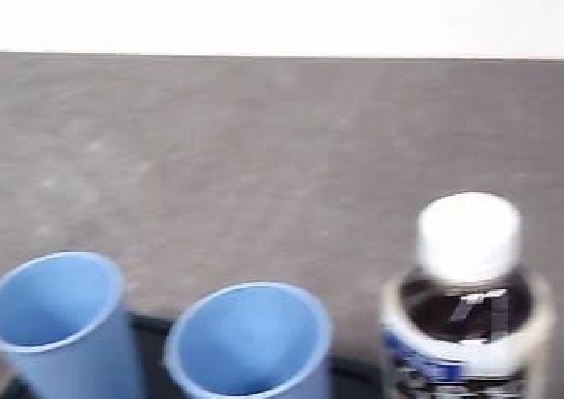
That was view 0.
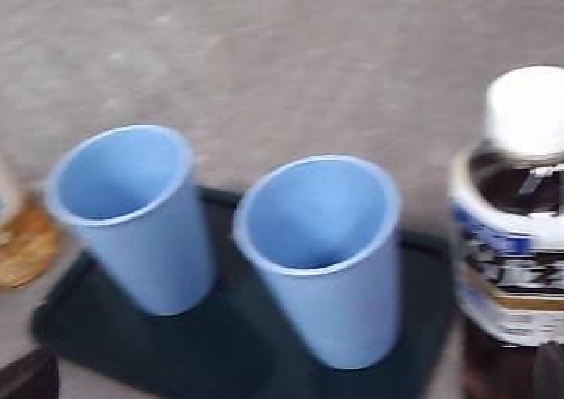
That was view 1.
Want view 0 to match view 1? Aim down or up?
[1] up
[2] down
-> [2] down
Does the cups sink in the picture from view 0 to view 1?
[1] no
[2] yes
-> [1] no
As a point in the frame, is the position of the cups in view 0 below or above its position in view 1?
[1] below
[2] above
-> [1] below
